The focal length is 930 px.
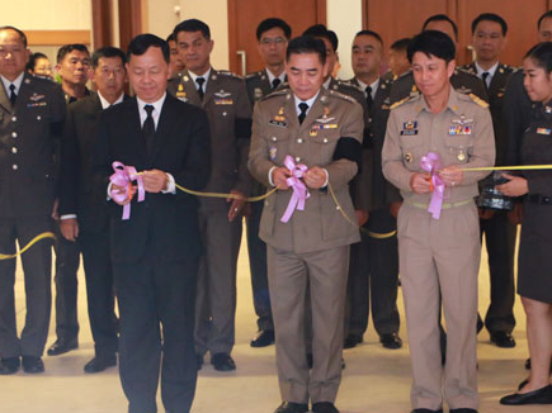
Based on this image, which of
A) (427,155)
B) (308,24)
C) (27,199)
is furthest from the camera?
(308,24)

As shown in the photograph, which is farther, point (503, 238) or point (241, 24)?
point (241, 24)

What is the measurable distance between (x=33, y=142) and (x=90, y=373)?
1309mm

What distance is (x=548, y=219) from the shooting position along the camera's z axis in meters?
4.17

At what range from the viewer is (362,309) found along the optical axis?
5687mm

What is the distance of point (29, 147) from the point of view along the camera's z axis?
5.12m

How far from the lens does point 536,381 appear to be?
447 cm

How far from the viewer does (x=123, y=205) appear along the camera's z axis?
413 centimetres

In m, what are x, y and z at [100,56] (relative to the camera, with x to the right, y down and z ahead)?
(-0.97, -0.84, 5.22)

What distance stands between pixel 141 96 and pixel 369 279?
92.6 inches

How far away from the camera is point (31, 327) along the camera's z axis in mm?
5231

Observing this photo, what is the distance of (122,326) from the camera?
4238mm

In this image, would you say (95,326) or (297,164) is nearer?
(297,164)

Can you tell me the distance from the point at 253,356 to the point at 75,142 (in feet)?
5.23

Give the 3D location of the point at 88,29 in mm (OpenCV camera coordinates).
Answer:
(-2915, -2749, 14555)

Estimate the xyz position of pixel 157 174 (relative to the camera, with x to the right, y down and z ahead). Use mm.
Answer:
(-504, -138, 3997)

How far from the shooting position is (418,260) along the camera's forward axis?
4.22 m

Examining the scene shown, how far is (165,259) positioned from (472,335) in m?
1.45

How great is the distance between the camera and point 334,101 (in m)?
4.37

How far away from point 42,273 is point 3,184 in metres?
0.55

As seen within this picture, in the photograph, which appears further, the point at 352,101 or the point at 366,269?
the point at 366,269

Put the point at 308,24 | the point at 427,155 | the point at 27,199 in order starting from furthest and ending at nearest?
1. the point at 308,24
2. the point at 27,199
3. the point at 427,155

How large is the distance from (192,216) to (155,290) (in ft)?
1.24
